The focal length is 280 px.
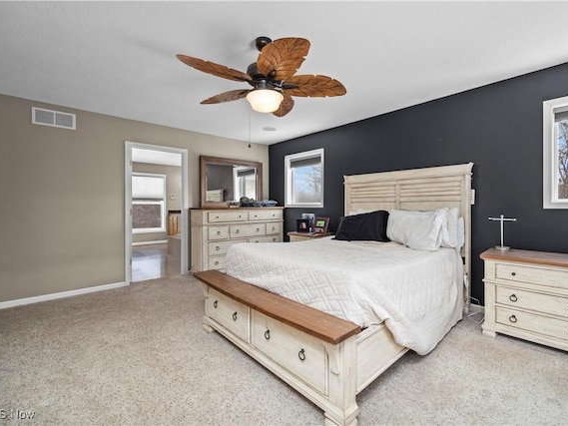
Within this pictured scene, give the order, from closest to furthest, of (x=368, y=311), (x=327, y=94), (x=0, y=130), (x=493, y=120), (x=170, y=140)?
1. (x=368, y=311)
2. (x=327, y=94)
3. (x=493, y=120)
4. (x=0, y=130)
5. (x=170, y=140)

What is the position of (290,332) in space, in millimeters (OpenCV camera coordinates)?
(48, 738, 1726)

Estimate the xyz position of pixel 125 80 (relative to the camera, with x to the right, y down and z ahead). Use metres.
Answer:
(-1.61, -1.35, 2.95)

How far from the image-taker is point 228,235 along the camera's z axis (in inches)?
188

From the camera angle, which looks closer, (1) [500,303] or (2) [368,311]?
(2) [368,311]

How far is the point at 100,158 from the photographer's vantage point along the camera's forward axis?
13.1ft

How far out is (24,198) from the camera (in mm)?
3510

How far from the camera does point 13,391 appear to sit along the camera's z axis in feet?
6.05

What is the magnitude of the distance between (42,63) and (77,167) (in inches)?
59.2

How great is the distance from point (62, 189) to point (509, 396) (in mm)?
4899

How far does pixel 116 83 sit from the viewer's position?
3.02m

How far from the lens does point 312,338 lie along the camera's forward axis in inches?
62.2

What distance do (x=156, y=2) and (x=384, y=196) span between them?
10.0 feet

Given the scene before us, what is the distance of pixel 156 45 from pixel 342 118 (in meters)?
2.59

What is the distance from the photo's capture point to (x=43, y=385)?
190cm

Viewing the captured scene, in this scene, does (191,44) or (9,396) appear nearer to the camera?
(9,396)

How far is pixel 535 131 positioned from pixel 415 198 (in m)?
1.26

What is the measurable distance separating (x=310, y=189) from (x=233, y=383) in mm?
3756

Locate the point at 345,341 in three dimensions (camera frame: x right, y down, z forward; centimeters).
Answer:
(33, 67, 145)

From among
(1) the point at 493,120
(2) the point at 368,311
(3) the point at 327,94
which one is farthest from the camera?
(1) the point at 493,120

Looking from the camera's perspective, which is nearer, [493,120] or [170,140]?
[493,120]

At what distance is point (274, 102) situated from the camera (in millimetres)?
2093

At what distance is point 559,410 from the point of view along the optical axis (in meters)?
1.49
